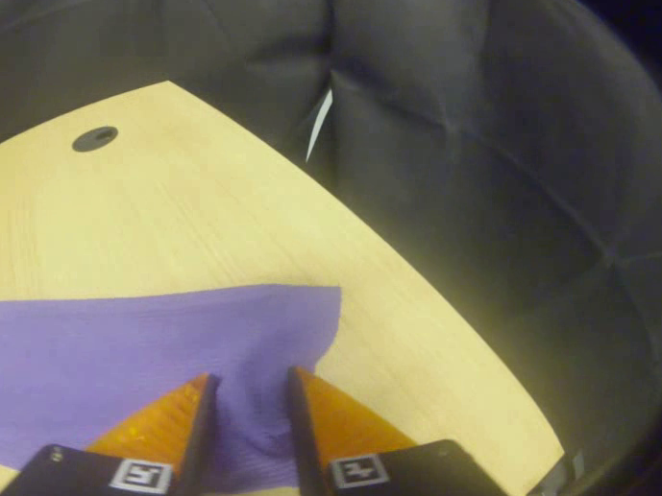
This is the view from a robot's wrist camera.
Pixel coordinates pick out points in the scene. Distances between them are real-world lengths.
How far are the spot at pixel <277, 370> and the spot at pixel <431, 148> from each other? 431 mm.
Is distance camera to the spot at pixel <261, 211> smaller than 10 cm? Nope.
